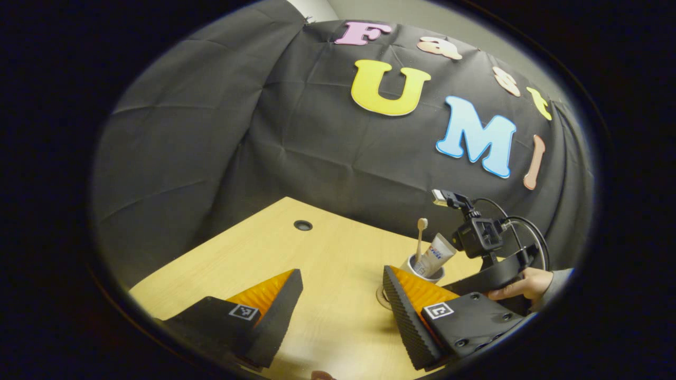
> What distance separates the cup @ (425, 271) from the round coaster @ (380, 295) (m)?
Close to 0.118 m.
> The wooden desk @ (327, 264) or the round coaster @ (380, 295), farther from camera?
The wooden desk sits farther back.
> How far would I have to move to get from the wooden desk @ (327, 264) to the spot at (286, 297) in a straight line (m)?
Around 0.300 m, point to point.
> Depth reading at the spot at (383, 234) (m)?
0.597 m from the camera.
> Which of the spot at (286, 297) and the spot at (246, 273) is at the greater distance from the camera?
The spot at (246, 273) sits farther back.
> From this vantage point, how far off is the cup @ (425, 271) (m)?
0.265 m or so.
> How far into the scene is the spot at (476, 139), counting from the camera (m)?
Roughly 0.501 m from the viewpoint.
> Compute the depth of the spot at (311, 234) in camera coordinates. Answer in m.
The camera is 0.496 m from the spot at (311, 234).
